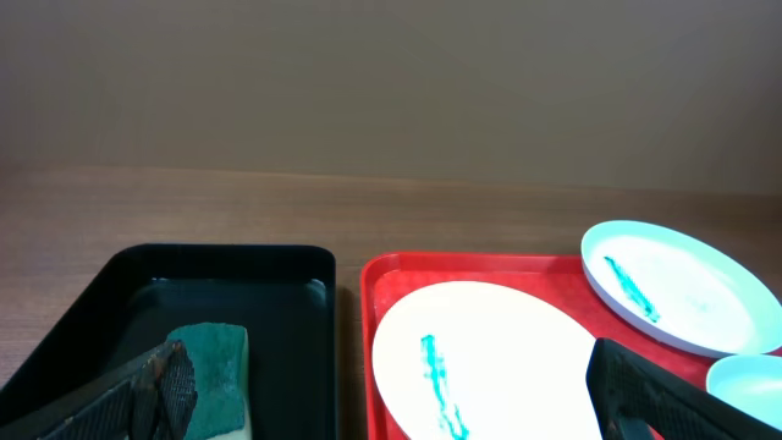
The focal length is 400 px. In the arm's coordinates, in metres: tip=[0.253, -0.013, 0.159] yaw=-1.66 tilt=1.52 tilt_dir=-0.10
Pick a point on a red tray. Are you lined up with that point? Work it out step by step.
Red tray: pixel (546, 275)
Where the gripper would land, going straight down: below the picture
Gap right in the picture ≈ 0.185 m
Gap up in the picture ≈ 0.277 m
Picture right, in the arm's axes = (cos(yaw), sin(yaw)) = (cos(-1.66), sin(-1.66)) = (-0.089, -0.996)
Picture up, in the arm's axes = (-sin(yaw), cos(yaw)) = (0.996, -0.089)
Move = gap right × picture right + gap up × picture up = 0.185 × (-0.089, -0.996) + 0.277 × (0.996, -0.089) = (0.259, -0.209) m
Goal = tip + move = (0.253, -0.013) + (0.259, -0.209) = (0.512, -0.222) m
Length of the move = √(0.259² + (-0.209)²) = 0.333 m
Lined up (within 0.02 m)? 0.333 ≥ 0.02, so no
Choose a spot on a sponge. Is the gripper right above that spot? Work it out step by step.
Sponge: pixel (215, 341)
Where the gripper would land, going straight down: below the picture
Gap right in the picture ≈ -0.107 m
Gap up in the picture ≈ 0.129 m
Picture right, in the arm's axes = (cos(yaw), sin(yaw)) = (cos(-1.66), sin(-1.66)) = (-0.089, -0.996)
Picture up, in the arm's axes = (-sin(yaw), cos(yaw)) = (0.996, -0.089)
Move = gap right × picture right + gap up × picture up = -0.107 × (-0.089, -0.996) + 0.129 × (0.996, -0.089) = (0.138, 0.095) m
Goal = tip + move = (0.253, -0.013) + (0.138, 0.095) = (0.391, 0.082) m
Length of the move = √(0.138² + 0.095²) = 0.168 m
Lined up (within 0.02 m)? 0.168 ≥ 0.02, so no
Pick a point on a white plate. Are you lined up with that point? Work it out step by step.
White plate: pixel (468, 330)
Where the gripper would land, going straight down: below the picture
Gap right in the picture ≈ 0.083 m
Gap up in the picture ≈ 0.184 m
Picture right, in the arm's axes = (cos(yaw), sin(yaw)) = (cos(-1.66), sin(-1.66)) = (-0.089, -0.996)
Picture up, in the arm's axes = (-sin(yaw), cos(yaw)) = (0.996, -0.089)
Move = gap right × picture right + gap up × picture up = 0.083 × (-0.089, -0.996) + 0.184 × (0.996, -0.089) = (0.176, -0.099) m
Goal = tip + move = (0.253, -0.013) + (0.176, -0.099) = (0.429, -0.112) m
Length of the move = √(0.176² + (-0.099)²) = 0.202 m
Lined up (within 0.02 m)? 0.202 ≥ 0.02, so no
